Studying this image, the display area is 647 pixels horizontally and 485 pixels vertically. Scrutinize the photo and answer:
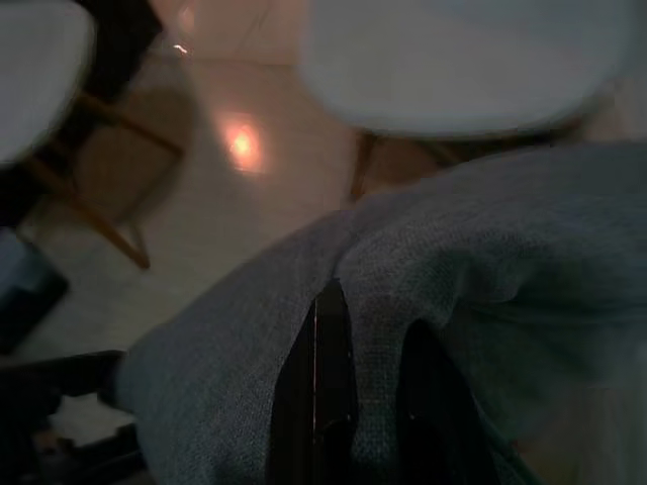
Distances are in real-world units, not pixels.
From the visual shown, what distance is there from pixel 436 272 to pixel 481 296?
0.018 meters

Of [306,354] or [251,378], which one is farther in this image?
[251,378]

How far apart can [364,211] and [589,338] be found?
77 millimetres

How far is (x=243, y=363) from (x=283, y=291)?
0.96 inches

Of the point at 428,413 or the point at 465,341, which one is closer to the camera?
the point at 428,413

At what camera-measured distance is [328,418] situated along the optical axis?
66 mm

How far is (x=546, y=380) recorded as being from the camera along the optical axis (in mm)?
121

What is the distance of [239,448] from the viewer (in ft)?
0.310

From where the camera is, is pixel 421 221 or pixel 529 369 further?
pixel 529 369

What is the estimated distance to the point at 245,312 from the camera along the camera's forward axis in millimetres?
128

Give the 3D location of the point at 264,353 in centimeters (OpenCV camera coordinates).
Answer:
(-1.6, 3.1, 10.9)

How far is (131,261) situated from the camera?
3.431ft

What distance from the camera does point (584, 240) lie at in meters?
0.094

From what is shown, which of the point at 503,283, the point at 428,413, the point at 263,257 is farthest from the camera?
the point at 263,257

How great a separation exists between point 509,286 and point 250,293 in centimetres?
7.9

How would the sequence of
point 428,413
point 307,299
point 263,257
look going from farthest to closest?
point 263,257
point 307,299
point 428,413

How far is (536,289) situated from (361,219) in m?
0.053

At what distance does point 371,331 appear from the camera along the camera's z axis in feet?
0.251

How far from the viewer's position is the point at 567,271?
96mm

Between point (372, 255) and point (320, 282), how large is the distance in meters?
0.030

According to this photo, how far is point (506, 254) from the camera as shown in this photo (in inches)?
3.50

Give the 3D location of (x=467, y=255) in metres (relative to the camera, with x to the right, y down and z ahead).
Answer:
(0.031, 0.004, 0.087)

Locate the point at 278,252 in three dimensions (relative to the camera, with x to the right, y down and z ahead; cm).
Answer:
(-1.6, 0.5, 14.7)
